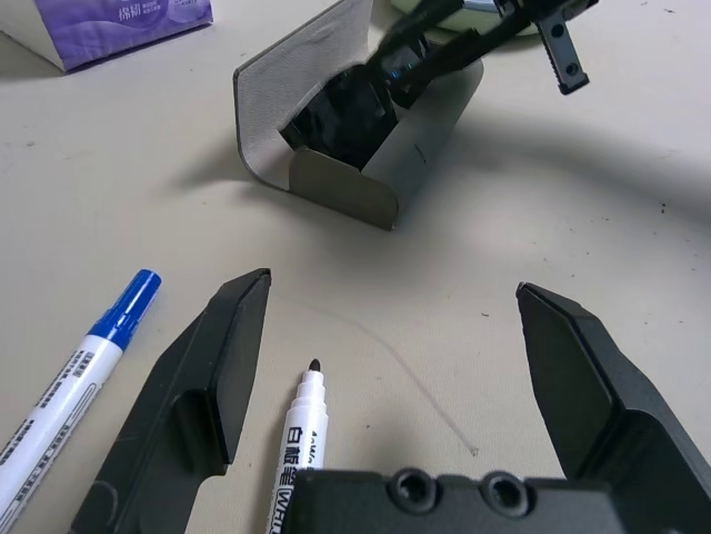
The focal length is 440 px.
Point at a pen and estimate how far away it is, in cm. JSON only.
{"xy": [28, 456], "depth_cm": 13.4}
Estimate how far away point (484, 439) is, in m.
0.16
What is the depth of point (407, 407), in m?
0.16
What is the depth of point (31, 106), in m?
0.26
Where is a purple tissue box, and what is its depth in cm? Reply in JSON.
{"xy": [72, 32], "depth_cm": 26.6}
